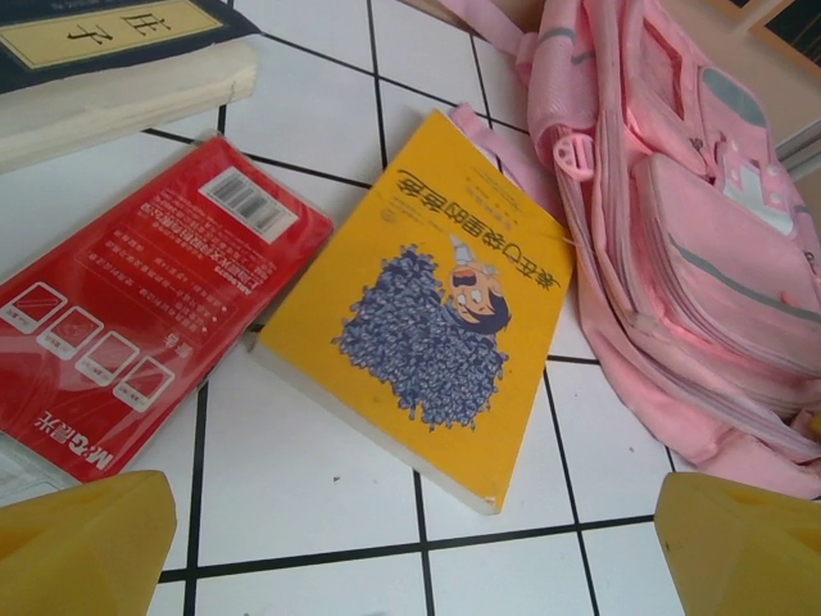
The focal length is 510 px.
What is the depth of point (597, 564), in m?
0.28
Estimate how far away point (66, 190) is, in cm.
21.8
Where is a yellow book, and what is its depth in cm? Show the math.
Location: (417, 326)
Opposite edges: (340, 230), (541, 378)
Size in the image = √((541 − 340)² + (378 − 230)²) = 250 px
Actual size ≈ 14.0 cm
Distance = focal length × actual size ÷ size in the image = 510 × 14.0 ÷ 250 = 28.6 cm
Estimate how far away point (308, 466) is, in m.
0.22
